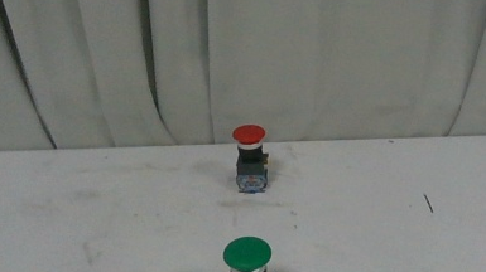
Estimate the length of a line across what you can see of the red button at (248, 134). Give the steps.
True size: about 3.6 cm
Opposite edges: (232, 134), (264, 134)
Size in pixels = 264 - 232 = 32 px
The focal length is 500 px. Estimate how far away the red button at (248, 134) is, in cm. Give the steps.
Depth = focal length * true size / size in pixels = 500 * 3.6 / 32 = 56.2 cm
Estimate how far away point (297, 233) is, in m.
0.534
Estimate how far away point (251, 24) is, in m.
0.597
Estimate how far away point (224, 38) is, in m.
0.602
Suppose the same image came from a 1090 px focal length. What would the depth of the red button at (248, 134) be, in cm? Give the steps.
Depth = focal length * true size / size in pixels = 1090 * 3.6 / 32 = 122.6 cm
